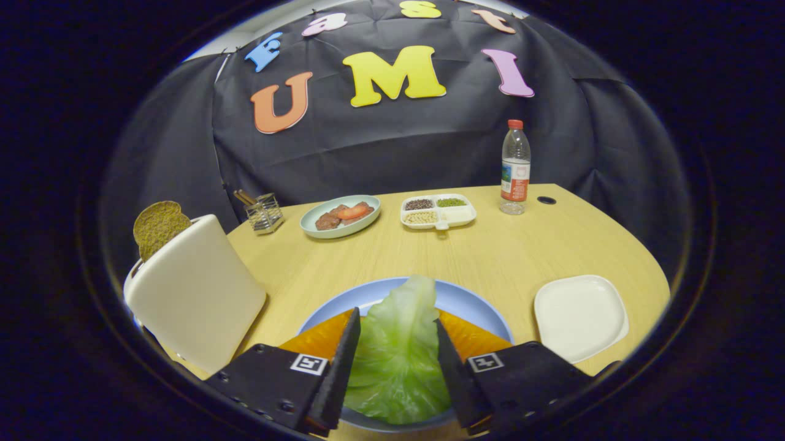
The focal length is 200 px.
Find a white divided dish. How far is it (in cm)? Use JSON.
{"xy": [454, 216], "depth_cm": 40.3}
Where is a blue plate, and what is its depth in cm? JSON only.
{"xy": [459, 301], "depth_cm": 19.5}
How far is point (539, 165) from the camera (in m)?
0.641
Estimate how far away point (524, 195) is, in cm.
37.3
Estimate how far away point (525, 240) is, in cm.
30.7
